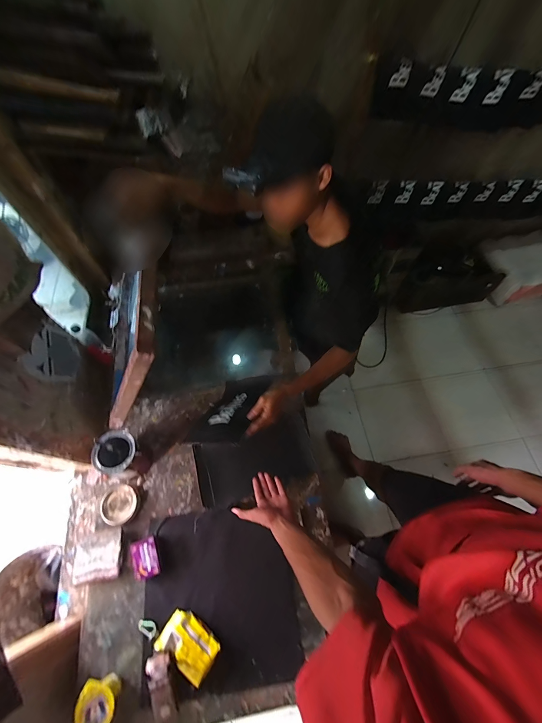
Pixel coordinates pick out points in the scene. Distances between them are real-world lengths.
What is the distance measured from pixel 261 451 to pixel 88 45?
1.18 metres

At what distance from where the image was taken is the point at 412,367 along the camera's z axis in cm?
167.9

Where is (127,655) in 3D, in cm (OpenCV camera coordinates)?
(-34.0, 69.3, 68.2)

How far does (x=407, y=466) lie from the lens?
1452mm

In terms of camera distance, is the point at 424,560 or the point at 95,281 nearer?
the point at 424,560

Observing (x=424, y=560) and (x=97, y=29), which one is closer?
(x=424, y=560)

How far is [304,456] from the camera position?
88.4 cm

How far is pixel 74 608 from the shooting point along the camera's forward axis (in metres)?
0.82

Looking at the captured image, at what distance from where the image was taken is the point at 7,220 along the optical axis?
1.76 meters

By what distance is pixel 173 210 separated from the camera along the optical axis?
3.688 feet

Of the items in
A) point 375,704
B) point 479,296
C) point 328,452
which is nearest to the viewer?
point 375,704

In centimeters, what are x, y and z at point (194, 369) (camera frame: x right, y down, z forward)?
(-33.1, 3.7, 124.5)

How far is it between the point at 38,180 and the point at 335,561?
50.95 inches

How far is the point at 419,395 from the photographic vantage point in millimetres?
1633

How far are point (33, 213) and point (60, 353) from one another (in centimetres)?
49.7

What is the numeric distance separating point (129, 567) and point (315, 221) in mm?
1042

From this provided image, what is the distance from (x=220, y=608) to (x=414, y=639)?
64.2 cm

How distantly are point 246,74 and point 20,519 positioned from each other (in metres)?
2.50

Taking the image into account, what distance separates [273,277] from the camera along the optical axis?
1.23m

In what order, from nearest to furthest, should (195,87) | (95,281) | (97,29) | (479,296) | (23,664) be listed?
1. (23,664)
2. (97,29)
3. (195,87)
4. (95,281)
5. (479,296)

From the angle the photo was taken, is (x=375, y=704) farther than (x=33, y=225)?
No

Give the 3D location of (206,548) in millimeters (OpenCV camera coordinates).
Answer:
(-174, 505, 780)

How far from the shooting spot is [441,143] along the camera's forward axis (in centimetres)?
111.1
